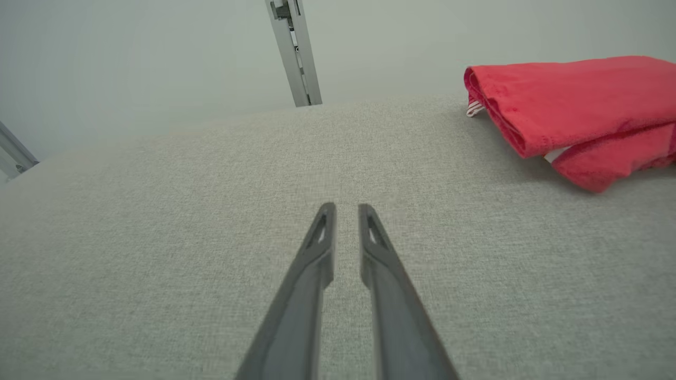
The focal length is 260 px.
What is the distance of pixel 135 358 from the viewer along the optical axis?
0.160 metres

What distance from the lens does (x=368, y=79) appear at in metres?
0.678

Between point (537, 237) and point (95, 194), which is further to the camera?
point (95, 194)

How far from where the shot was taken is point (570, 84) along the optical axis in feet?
0.687

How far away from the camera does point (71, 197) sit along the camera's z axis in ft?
1.039

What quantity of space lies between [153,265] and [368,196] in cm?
18.4

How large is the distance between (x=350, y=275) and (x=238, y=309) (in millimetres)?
76

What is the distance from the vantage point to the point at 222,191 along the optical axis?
26.2 centimetres

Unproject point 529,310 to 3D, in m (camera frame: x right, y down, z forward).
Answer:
(0.108, 0.068, 0.141)

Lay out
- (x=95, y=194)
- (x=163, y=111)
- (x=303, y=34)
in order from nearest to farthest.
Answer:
(x=95, y=194)
(x=303, y=34)
(x=163, y=111)

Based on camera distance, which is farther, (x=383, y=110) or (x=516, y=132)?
(x=383, y=110)

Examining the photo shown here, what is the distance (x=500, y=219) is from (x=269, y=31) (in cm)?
65.0

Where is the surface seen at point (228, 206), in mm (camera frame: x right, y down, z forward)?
(-99, 17, 243)

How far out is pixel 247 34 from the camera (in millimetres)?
623

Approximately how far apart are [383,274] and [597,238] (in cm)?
18.3

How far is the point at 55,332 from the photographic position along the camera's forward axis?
182mm

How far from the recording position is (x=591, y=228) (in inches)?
6.64

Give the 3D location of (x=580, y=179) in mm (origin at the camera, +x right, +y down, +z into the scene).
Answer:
(177, -6, 182)

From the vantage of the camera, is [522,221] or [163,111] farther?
[163,111]

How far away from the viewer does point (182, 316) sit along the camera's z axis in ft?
0.570

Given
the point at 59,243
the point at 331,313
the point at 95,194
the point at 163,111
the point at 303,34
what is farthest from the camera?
the point at 163,111

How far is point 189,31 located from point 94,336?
68.3 centimetres

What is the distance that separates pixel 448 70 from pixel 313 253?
721 mm
